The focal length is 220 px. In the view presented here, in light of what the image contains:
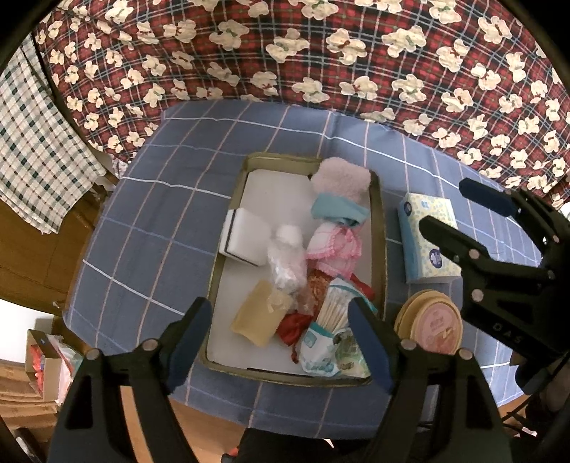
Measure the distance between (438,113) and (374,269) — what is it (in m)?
0.377

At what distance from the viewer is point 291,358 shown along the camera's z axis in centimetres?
23.9

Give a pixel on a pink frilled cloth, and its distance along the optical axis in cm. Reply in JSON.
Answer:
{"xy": [335, 249], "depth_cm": 22.4}

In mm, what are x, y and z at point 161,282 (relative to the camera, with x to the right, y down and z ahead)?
(-167, 56, 276)

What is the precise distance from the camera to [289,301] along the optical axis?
0.211m

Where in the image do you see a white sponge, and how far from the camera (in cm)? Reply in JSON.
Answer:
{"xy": [244, 237], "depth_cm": 24.1}

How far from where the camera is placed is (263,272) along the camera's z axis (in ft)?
0.908

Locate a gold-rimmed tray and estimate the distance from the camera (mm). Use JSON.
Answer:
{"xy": [379, 228], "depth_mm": 267}

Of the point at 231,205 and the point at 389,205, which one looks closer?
the point at 231,205

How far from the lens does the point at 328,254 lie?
0.225 m

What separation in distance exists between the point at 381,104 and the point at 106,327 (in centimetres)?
64.9

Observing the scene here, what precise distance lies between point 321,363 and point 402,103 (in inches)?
18.77

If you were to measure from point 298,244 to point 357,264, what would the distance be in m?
0.090

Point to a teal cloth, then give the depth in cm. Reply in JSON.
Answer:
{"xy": [338, 210], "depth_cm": 23.8}

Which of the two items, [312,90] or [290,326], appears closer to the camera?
[290,326]

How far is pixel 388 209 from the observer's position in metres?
0.325

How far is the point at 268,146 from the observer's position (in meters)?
0.369

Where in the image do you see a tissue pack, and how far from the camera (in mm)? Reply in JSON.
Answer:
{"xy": [420, 256], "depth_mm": 245}

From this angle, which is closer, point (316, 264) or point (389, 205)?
point (316, 264)

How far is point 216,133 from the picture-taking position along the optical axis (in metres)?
0.384

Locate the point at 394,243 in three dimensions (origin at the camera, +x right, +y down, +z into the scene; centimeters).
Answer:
(18.0, 0.1, 30.2)

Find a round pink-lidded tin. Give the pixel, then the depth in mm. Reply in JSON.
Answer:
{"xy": [433, 324], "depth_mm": 207}

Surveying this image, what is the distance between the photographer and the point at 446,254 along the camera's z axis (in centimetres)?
11.1
